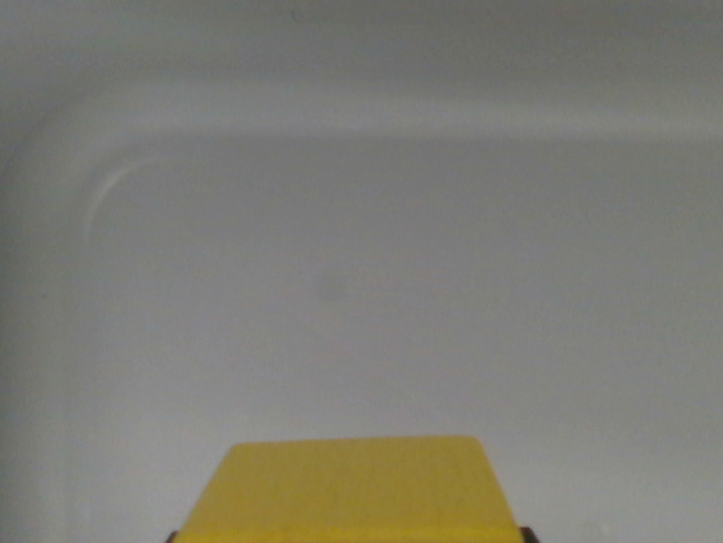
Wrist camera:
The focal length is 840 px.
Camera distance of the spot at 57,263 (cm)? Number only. 37.5
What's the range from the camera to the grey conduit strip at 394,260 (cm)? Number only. not in this picture
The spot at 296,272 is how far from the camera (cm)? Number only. 37.5
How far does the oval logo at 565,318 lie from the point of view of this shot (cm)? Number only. not in the image
